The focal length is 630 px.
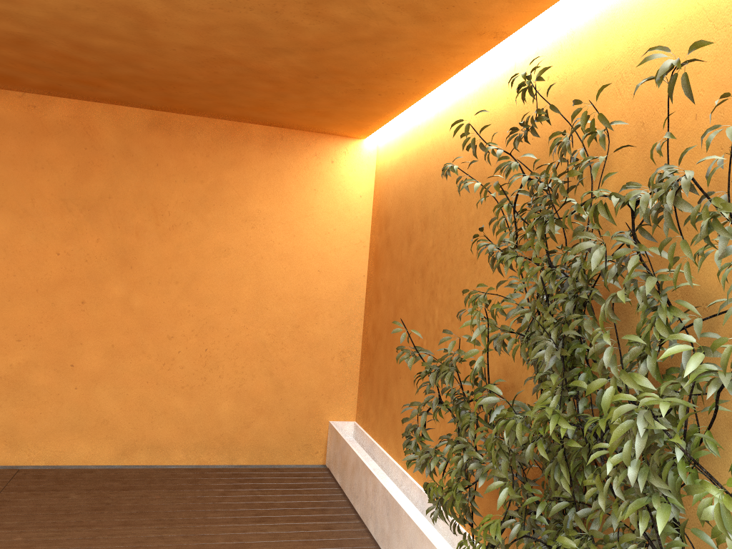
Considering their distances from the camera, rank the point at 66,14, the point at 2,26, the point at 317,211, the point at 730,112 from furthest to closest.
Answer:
1. the point at 317,211
2. the point at 2,26
3. the point at 66,14
4. the point at 730,112

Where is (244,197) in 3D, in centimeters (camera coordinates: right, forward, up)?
(-107, 555, 67)

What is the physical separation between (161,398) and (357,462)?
5.97 ft

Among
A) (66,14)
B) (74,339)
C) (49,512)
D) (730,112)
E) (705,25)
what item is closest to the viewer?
(730,112)

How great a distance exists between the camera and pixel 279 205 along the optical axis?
18.5 ft

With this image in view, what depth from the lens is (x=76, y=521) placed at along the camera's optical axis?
4.12 m

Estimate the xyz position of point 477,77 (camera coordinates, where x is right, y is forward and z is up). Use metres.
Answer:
(0.67, 3.79, 1.18)

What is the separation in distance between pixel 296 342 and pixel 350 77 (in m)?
2.56

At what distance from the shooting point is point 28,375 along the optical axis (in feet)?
16.8

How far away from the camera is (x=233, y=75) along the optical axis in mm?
4177

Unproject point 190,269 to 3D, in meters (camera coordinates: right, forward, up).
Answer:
(-1.51, 5.44, 0.04)

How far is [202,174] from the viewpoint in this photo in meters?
5.45

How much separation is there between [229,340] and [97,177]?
68.6 inches

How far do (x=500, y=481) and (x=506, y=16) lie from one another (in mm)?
2055

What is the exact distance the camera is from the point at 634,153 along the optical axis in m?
2.37

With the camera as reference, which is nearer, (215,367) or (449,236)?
(449,236)

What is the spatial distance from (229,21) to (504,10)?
4.56 feet

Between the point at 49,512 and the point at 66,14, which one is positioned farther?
the point at 49,512

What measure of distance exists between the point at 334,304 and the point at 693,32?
4.06 metres

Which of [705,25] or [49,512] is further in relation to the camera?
[49,512]

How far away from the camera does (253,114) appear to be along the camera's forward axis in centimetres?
522

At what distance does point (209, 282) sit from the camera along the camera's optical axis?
549cm

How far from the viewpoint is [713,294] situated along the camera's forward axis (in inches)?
77.0
